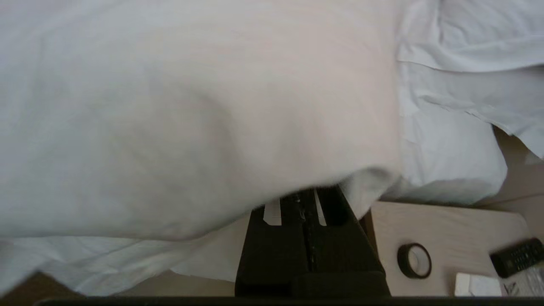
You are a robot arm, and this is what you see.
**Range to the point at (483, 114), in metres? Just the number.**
0.562

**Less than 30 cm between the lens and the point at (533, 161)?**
No.

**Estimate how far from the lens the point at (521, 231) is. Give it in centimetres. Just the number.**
62.4

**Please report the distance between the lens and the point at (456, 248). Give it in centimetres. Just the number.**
51.4

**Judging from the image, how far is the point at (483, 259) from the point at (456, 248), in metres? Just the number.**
0.075

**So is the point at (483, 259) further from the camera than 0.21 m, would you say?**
Yes.

